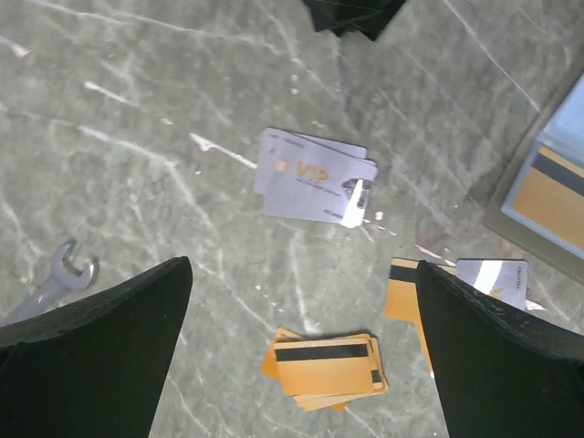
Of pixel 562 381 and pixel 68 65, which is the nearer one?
pixel 562 381

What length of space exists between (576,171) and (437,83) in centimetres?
11.7

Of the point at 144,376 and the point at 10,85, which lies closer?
the point at 144,376

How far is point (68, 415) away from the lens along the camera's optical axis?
80 mm

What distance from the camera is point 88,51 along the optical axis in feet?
1.18

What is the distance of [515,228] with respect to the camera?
0.27 m

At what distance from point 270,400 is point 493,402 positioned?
1.115 ft

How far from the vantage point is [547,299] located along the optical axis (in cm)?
30.0

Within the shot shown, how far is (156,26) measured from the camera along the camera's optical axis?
338mm

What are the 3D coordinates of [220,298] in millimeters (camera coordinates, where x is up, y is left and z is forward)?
(-75, 67, 376)

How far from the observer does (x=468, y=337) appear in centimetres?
9.4

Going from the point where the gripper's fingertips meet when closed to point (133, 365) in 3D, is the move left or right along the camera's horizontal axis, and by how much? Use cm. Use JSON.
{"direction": "left", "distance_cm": 4.6}

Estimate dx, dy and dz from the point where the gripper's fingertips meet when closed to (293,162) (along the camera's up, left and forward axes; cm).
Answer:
(6.5, 0.2, 17.8)

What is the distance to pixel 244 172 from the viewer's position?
34.4 centimetres

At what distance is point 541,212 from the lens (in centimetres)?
26.0

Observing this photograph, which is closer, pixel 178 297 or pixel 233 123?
pixel 178 297

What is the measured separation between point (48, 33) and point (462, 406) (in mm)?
431

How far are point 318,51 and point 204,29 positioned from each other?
0.320 feet

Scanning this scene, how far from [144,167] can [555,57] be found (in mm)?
343

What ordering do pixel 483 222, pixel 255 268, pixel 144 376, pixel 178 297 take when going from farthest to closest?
pixel 255 268 > pixel 483 222 > pixel 178 297 > pixel 144 376

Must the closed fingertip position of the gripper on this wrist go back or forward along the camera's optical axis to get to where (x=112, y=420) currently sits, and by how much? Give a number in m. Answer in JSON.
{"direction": "back", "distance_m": 0.053}

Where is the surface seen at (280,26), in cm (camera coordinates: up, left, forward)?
(15.2, 0.9, 31.1)

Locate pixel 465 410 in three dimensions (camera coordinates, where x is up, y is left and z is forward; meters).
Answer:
(-0.048, -0.044, 0.095)

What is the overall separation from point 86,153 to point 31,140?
0.06 metres

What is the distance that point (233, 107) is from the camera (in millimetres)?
335

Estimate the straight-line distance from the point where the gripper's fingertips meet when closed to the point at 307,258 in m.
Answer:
0.20

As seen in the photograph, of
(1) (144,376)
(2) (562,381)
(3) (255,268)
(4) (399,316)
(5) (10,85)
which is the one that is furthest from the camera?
(5) (10,85)
